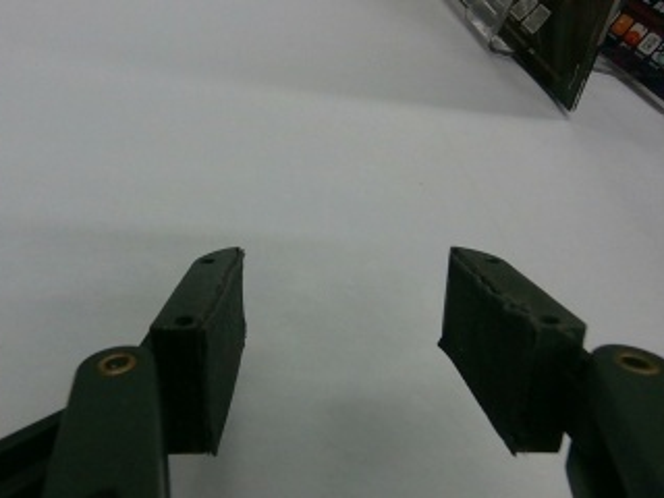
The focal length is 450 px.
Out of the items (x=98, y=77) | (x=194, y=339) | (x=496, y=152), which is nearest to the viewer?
(x=194, y=339)

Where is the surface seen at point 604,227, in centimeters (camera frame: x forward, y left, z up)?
(22.1, -13.0, 1.0)

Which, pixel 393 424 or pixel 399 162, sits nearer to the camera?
pixel 393 424

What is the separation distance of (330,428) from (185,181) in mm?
93

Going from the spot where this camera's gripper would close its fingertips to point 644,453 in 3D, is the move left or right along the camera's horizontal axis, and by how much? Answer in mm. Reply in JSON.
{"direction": "right", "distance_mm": 31}

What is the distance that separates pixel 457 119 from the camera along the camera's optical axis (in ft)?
0.801

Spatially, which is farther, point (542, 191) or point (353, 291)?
point (542, 191)

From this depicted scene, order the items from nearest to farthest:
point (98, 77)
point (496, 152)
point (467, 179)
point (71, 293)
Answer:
1. point (71, 293)
2. point (98, 77)
3. point (467, 179)
4. point (496, 152)

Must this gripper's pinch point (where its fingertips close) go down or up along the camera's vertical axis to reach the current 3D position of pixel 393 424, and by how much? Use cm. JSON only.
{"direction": "down", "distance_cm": 4.0}

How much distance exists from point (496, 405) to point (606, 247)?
16.2 cm

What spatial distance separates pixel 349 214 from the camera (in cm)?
16.9

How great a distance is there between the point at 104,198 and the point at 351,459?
4.14 inches

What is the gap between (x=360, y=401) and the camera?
12.3 centimetres

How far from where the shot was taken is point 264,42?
0.763ft

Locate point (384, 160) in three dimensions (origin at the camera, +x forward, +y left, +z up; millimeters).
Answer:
(198, -23, 38)

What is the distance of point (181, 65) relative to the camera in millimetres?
195

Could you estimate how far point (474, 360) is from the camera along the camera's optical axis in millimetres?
90

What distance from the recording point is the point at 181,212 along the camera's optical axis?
144 millimetres

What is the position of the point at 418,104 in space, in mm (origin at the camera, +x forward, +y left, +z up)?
(241, -45, 76)

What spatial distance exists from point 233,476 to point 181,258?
6.3 cm

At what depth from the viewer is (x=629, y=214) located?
0.237 m

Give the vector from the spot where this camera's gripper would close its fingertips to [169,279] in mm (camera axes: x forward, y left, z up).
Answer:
(13, 50, -1)

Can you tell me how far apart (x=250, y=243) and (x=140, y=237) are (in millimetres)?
34

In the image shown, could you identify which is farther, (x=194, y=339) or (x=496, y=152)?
(x=496, y=152)

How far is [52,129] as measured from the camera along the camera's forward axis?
148 mm

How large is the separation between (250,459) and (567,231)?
173 millimetres

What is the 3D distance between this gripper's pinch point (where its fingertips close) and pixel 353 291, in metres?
0.033
